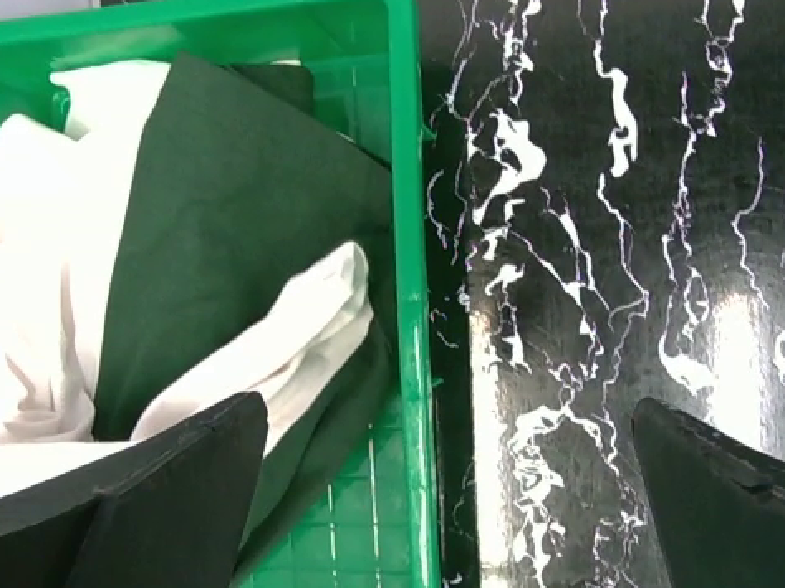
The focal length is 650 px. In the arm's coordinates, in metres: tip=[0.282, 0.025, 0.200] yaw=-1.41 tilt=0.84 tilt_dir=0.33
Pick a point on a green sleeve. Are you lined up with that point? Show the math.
Green sleeve: at (209, 204)
Where the gripper would land if it went straight down: (522, 347)
Gap right in the picture ≈ -0.146 m
Gap up in the picture ≈ 0.069 m
Picture right, in the arm's axes = (cos(yaw), sin(yaw)) = (cos(-1.41), sin(-1.41)) = (0.160, -0.987)
Picture up, in the arm's axes = (-sin(yaw), cos(yaw)) = (0.987, 0.160)
Move = gap right × picture right + gap up × picture up = -0.146 × (0.160, -0.987) + 0.069 × (0.987, 0.160) = (0.045, 0.155) m
Target = tip + move = (0.282, 0.025) + (0.045, 0.155) = (0.327, 0.180) m
Length of the move = √(0.045² + 0.155²) = 0.161 m
Lined up (within 0.02 m)? 0.161 ≥ 0.02, so no
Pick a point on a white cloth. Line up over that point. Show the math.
White cloth: at (17, 338)
Where the gripper would land if it went straight down: (522, 347)
Gap right in the picture ≈ -0.228 m
Gap up in the picture ≈ 0.005 m
Picture right, in the arm's axes = (cos(yaw), sin(yaw)) = (cos(-1.41), sin(-1.41)) = (0.160, -0.987)
Picture up, in the arm's axes = (-sin(yaw), cos(yaw)) = (0.987, 0.160)
Move = gap right × picture right + gap up × picture up = -0.228 × (0.160, -0.987) + 0.005 × (0.987, 0.160) = (-0.032, 0.226) m
Target = tip + move = (0.282, 0.025) + (-0.032, 0.226) = (0.250, 0.251) m
Length of the move = √((-0.032)² + 0.226²) = 0.228 m
Already lined up (within 0.02 m)? 0.228 ≥ 0.02, so no
